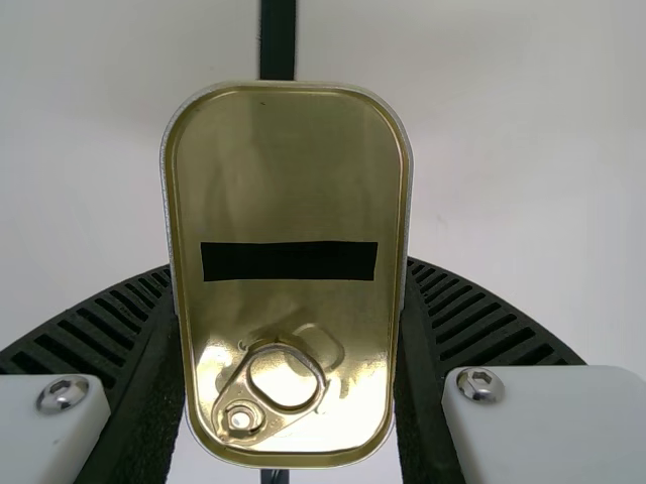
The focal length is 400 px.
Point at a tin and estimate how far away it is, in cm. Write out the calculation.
Pixel: (289, 172)
Edges: (172, 274), (405, 274)
Size in the image = 405 − 172 = 233 px
Actual size ≈ 5.3 cm
Distance = focal length × actual size ÷ size in the image = 400 × 5.3 ÷ 233 = 9.1 cm
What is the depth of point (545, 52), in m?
0.207
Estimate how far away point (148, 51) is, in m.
0.203
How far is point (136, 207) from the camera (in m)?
0.216
